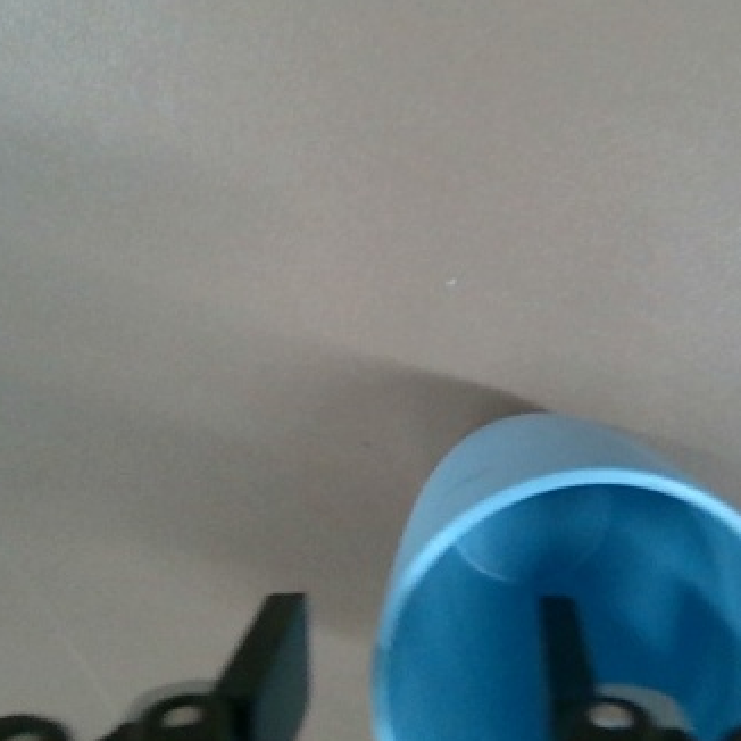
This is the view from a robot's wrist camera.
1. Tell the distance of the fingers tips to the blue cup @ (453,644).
37 millimetres
